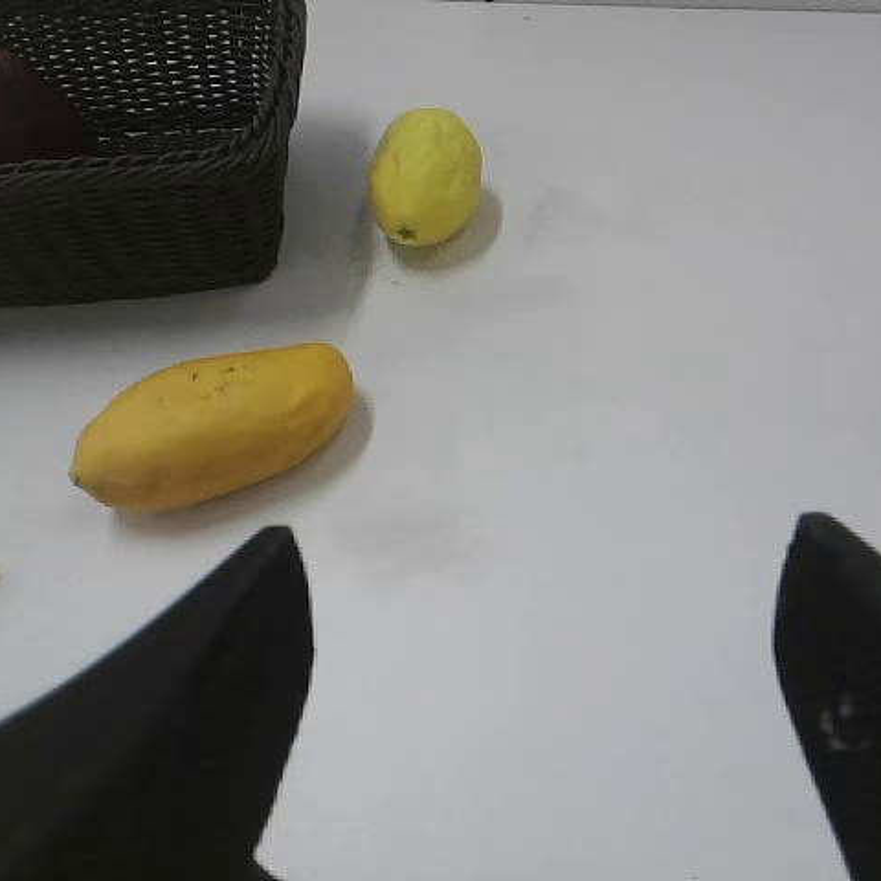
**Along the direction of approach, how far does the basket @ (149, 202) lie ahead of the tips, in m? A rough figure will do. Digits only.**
0.32

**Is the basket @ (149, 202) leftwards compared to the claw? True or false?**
True.

